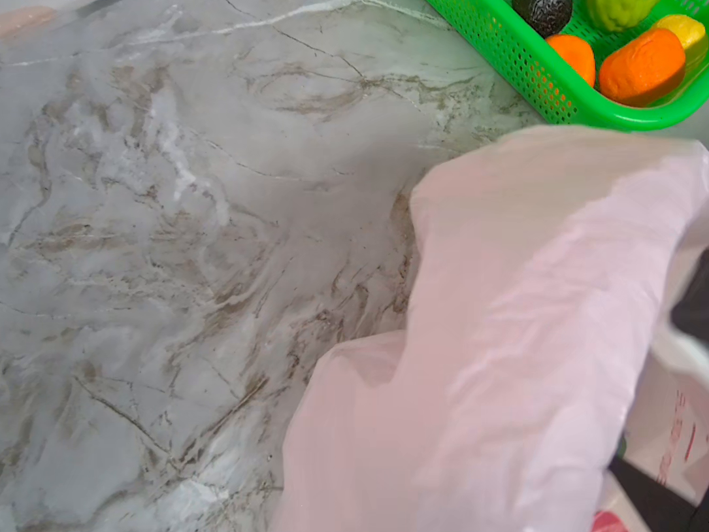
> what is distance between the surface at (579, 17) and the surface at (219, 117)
366 millimeters
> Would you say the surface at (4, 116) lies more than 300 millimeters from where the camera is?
Yes
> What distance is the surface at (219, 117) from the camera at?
436 millimeters
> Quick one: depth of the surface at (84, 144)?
442 millimeters
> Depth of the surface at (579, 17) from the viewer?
420 millimeters
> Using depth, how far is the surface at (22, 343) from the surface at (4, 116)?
192 millimeters
